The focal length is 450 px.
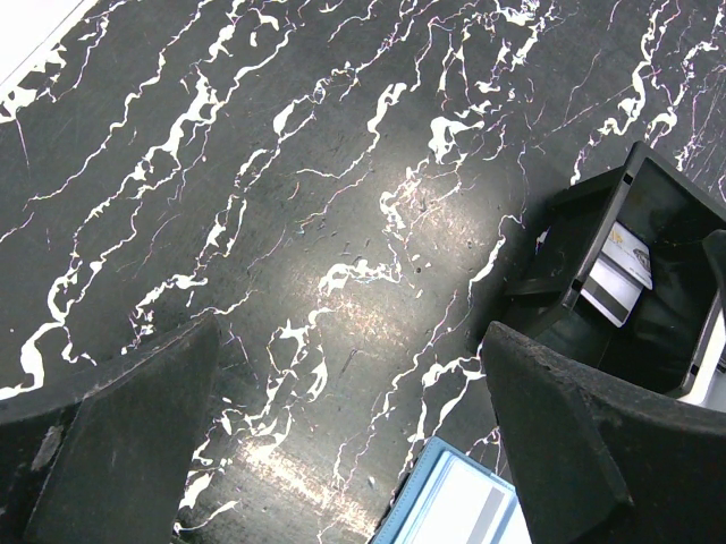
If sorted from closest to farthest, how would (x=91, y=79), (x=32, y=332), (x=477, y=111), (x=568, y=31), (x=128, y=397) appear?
(x=128, y=397) < (x=32, y=332) < (x=91, y=79) < (x=477, y=111) < (x=568, y=31)

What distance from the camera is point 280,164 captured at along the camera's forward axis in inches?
12.98

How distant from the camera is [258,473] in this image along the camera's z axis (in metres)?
0.305

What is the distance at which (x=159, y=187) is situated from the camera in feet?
1.009

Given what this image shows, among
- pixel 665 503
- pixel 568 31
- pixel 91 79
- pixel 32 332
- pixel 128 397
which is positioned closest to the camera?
pixel 665 503

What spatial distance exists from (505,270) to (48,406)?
34.2cm

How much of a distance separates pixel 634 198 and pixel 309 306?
0.909 ft

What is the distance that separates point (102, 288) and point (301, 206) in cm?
14.6

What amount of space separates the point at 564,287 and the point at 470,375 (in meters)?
0.103

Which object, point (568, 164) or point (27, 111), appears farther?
point (568, 164)

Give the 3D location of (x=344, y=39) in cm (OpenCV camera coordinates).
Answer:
(-0.8, -18.8, 35.2)

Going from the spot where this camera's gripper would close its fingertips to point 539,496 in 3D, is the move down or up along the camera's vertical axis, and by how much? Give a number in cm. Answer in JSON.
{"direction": "down", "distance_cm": 3.4}

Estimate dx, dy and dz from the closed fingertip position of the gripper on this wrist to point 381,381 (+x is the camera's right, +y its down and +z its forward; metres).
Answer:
(0.022, 0.060, 0.183)

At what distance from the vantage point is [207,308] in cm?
30.8

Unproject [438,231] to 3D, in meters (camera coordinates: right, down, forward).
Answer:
(0.067, -0.035, 0.356)

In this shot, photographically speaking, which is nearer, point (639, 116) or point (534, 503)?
point (534, 503)

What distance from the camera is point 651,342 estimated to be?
34.8cm

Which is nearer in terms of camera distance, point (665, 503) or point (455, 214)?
point (665, 503)

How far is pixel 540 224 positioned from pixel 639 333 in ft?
0.392

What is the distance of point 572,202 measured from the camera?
357mm

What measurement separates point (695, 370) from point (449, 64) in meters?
0.299

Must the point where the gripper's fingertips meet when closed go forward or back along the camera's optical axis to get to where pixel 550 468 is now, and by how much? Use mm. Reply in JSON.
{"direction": "back", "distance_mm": 51}

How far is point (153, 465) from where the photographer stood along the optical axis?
103 millimetres

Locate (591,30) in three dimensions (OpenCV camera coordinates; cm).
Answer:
(22.3, -23.2, 41.5)

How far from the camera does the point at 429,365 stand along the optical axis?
34.3 cm

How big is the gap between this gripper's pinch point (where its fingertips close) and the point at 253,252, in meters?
0.187

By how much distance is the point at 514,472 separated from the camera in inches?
4.75
